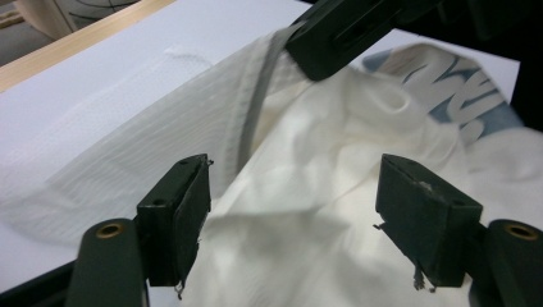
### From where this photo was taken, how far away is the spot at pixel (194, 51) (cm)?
38 centimetres.

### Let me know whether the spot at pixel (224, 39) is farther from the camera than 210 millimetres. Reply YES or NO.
YES.

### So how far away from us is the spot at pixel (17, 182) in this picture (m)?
0.25 metres.

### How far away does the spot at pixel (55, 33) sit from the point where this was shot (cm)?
131 centimetres.

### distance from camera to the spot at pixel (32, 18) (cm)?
131 centimetres.

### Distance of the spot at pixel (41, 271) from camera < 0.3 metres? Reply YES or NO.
YES.

